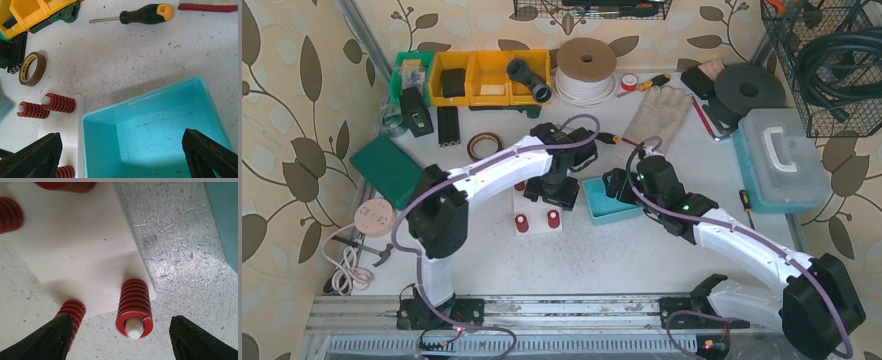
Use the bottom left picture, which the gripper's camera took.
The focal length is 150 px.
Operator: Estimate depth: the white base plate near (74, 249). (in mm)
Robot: roughly 144 mm
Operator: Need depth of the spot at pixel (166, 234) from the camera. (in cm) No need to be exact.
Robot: roughly 14 cm
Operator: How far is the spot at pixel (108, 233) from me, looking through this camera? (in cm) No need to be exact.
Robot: roughly 13 cm
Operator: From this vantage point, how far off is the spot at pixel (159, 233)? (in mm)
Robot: roughly 145 mm
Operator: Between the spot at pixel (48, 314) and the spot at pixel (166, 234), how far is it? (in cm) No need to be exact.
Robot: roughly 19 cm
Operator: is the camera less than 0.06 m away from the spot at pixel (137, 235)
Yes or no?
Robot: no
